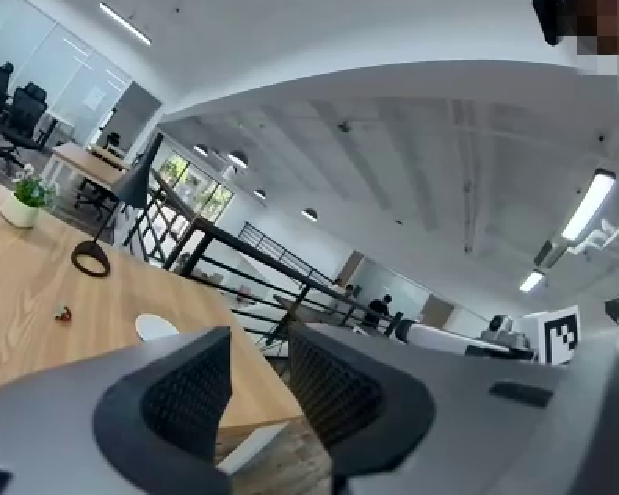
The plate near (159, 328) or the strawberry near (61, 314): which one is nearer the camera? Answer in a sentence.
The strawberry is the nearer one.

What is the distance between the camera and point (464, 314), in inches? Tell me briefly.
Roughly 217.9 in.

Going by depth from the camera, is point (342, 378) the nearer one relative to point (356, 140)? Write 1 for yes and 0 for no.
1

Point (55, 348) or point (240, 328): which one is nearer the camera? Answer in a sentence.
That would be point (55, 348).

